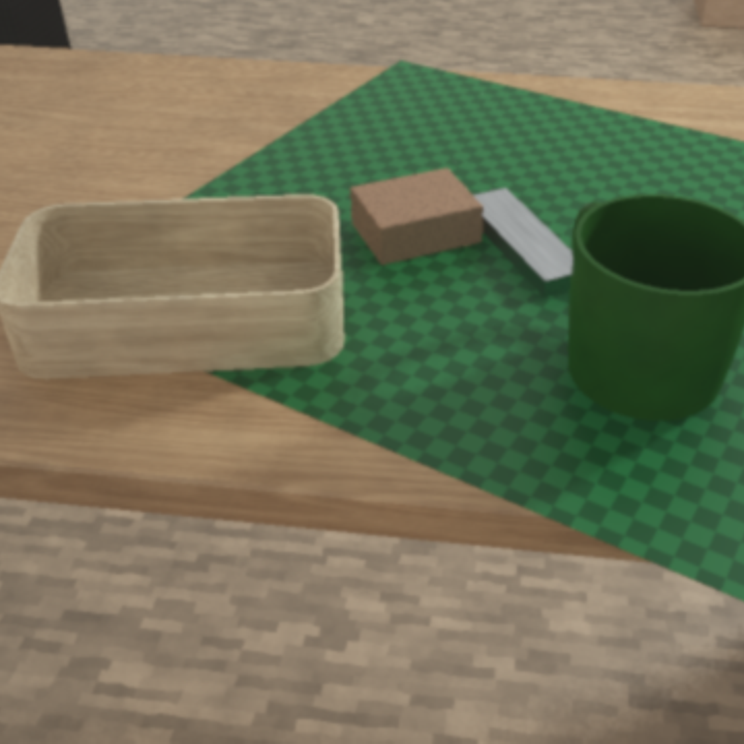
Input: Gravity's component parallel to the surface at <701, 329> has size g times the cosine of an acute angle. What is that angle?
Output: 1°
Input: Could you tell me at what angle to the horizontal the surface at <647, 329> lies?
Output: 89°
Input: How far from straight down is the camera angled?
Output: 50°
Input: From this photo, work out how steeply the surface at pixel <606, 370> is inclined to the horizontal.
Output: 86°
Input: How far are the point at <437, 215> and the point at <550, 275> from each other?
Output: 86mm
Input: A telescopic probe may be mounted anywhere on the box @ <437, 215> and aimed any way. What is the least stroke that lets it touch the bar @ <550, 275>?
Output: 6mm
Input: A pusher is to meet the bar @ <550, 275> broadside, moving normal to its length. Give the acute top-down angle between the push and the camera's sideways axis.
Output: 20°
